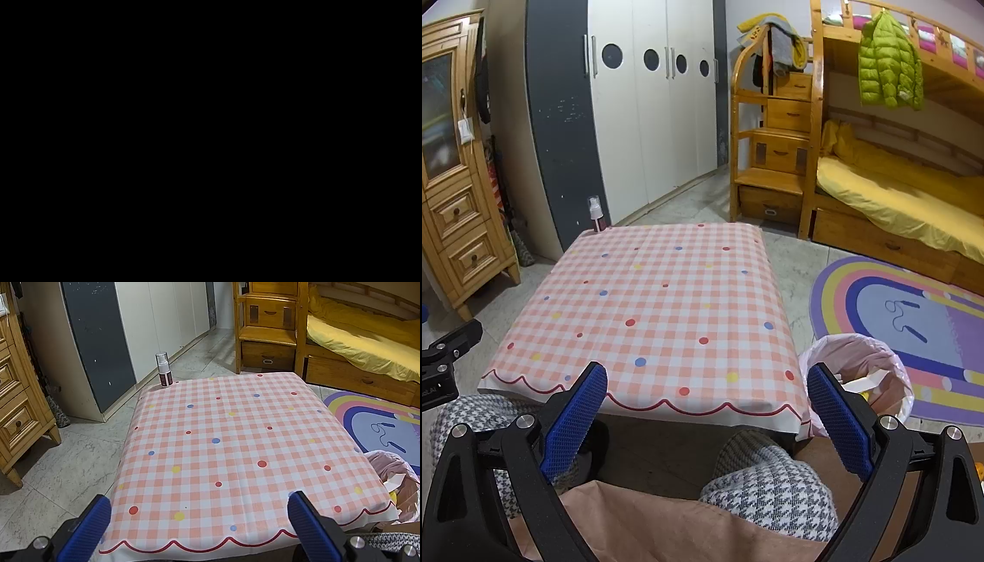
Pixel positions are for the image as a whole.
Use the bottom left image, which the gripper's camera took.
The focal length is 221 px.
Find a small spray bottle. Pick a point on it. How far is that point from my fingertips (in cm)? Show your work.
Where the fingertips would meet: pixel (198, 494), depth ≈ 13.1 cm
Small spray bottle: pixel (163, 370), depth ≈ 57.5 cm
Ahead = object depth - fingertip depth = 57.5 - 13.1 = 44.4 cm
Right of the fingertips ≈ -9.3 cm
Down from the fingertips ≈ -21.4 cm
Straight-line distance = √(ahead² + right² + down²) = √(44.4² + (-9.3)² + (-21.4)²) = 50.2 cm
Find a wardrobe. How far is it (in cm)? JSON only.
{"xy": [146, 285], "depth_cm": 128.1}
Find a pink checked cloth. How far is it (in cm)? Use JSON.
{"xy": [228, 446], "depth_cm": 39.8}
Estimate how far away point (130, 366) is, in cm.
138.5
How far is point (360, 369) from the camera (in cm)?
116.0
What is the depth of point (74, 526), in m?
0.08
